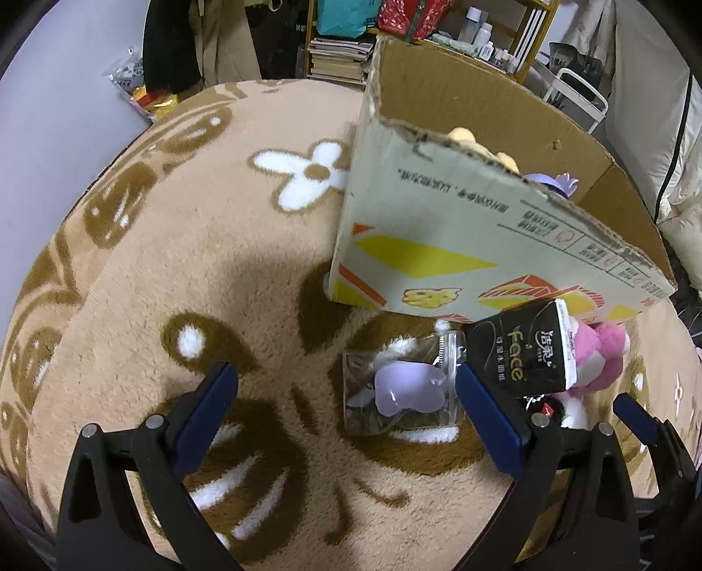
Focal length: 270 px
**Question:** Please tell me the depth of the surface at [302, 66] as seen from the camera. Give it in mm.
**Answer:** ~686 mm.

**Question:** Can the camera see the bagged purple toy right now?
**Answer:** Yes.

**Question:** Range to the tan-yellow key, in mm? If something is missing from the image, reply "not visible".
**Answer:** not visible

